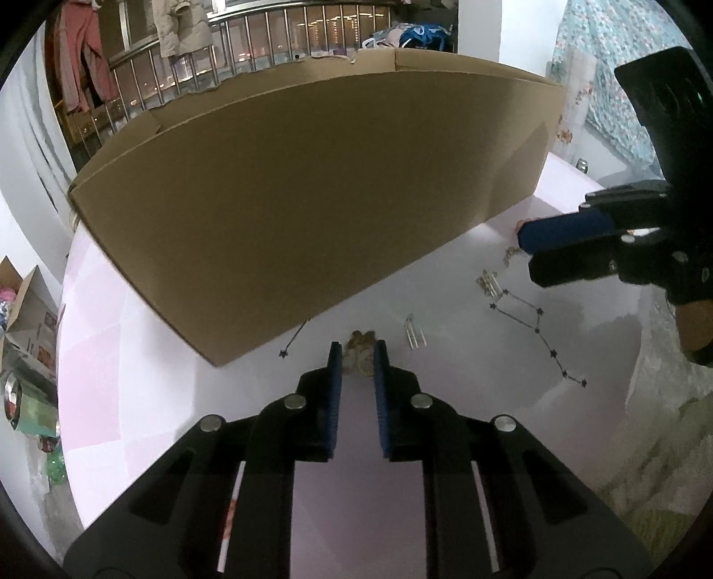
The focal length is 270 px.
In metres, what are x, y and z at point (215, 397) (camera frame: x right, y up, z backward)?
(-0.073, -0.058, -0.118)

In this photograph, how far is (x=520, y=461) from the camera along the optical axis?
5.2 centimetres

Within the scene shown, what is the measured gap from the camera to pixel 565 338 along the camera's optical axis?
126 mm

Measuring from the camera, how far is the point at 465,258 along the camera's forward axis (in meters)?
0.168

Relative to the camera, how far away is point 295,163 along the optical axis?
0.258ft

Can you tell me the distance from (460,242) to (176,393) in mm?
201

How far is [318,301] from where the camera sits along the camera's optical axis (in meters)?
0.138

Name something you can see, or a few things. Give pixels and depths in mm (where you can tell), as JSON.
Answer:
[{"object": "small gold ornament", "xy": [362, 351], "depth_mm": 132}, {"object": "railing", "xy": [267, 31]}, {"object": "silver clip", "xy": [413, 333], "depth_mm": 137}, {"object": "fluffy cloth", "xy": [659, 445]}, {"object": "cardboard box", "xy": [311, 200], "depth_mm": 93}]

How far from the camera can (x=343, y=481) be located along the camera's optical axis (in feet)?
0.307

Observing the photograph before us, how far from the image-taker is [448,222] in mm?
158

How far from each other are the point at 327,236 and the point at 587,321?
0.169 meters

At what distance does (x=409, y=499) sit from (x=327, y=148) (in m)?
0.138

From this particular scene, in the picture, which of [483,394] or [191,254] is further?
[483,394]

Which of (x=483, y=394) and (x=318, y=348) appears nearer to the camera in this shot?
(x=483, y=394)

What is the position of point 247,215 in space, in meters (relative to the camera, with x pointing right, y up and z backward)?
(-0.036, 0.022, -0.082)

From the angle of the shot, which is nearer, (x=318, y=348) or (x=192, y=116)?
(x=318, y=348)

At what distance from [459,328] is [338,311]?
66 mm

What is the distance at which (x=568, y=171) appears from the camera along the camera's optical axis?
25.8 cm
